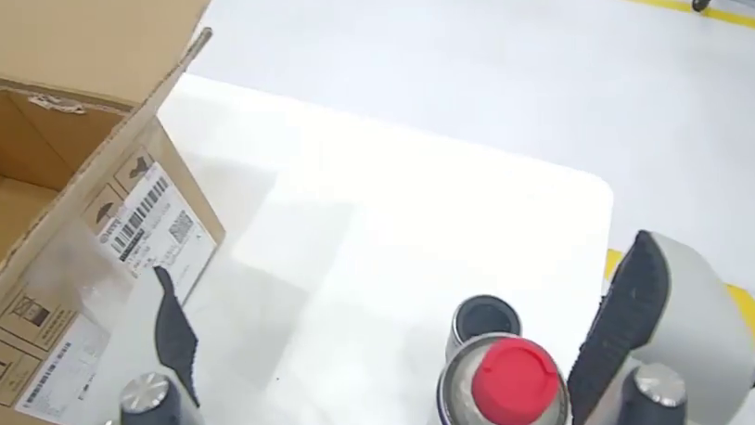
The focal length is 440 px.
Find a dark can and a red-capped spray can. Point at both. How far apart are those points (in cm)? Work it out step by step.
Dark can: pixel (485, 318), depth ≈ 33.4 cm
Red-capped spray can: pixel (511, 392), depth ≈ 18.5 cm
Gap in the image plane ≈ 1.7 cm
Depth gap = 33.4 - 18.5 = 14.9 cm
Straight-line distance = sqrt(gap in the image plane^2 + depth gap^2) = sqrt(1.7^2 + 14.9^2) = 15.0 cm
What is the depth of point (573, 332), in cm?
39.1
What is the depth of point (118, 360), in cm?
9.0
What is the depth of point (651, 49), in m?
1.710
